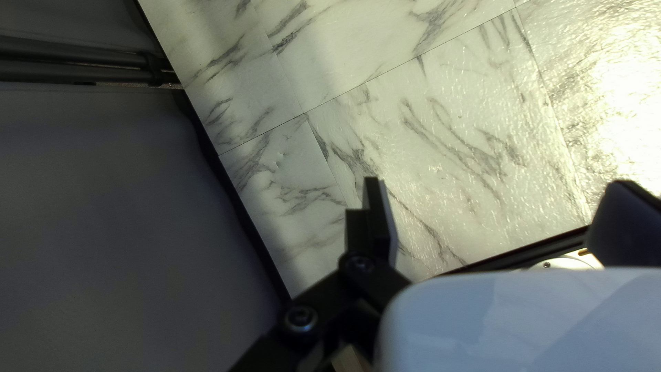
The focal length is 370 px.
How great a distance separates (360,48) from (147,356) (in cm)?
45.0

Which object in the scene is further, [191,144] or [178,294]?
[191,144]

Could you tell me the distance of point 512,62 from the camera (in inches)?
19.26

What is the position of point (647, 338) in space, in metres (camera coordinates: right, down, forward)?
(0.057, 0.026, 0.068)

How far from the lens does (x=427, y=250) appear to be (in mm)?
572

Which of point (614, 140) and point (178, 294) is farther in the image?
point (614, 140)

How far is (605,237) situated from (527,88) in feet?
1.366

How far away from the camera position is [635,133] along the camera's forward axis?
483 mm

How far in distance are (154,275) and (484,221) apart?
441 mm

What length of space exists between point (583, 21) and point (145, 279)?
600 millimetres

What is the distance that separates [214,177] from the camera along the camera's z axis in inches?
23.79

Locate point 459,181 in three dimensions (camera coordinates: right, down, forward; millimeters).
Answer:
(181, -21, 539)

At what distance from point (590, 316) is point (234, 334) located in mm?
506

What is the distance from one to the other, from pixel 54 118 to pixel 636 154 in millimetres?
687

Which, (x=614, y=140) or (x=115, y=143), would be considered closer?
(x=115, y=143)

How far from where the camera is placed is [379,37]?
1.675ft

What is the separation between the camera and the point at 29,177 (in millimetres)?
341

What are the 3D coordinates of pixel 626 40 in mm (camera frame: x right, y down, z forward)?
(359, -190, 460)

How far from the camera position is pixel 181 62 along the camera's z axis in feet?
1.858

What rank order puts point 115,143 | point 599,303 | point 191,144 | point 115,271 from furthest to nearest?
point 191,144, point 115,143, point 115,271, point 599,303

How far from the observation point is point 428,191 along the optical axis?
0.550 meters

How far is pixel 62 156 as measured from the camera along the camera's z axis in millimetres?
378

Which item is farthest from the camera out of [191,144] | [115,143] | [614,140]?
[191,144]
